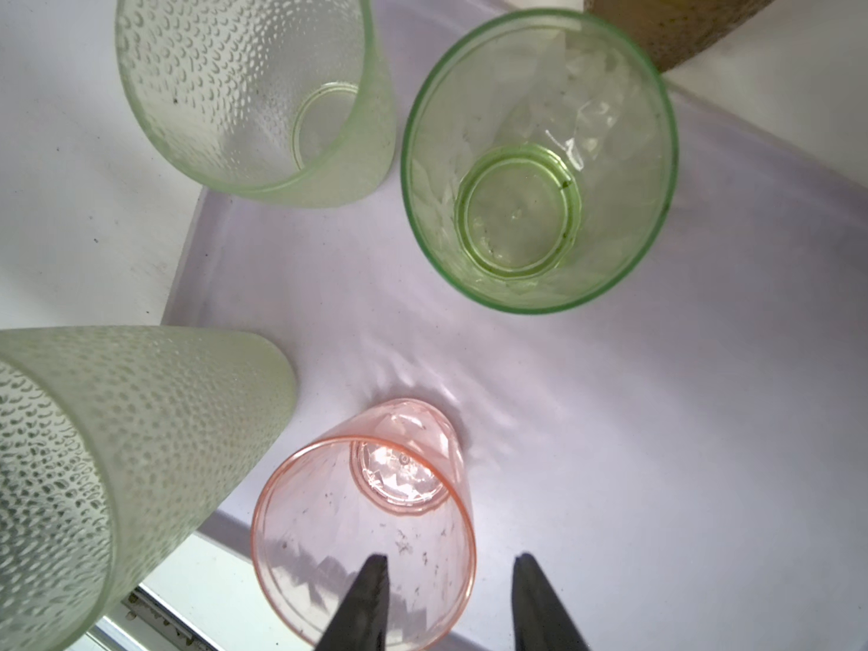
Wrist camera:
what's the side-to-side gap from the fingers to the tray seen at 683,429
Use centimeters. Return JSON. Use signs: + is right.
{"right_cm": 11}
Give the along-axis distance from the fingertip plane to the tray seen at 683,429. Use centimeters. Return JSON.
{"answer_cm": 9}
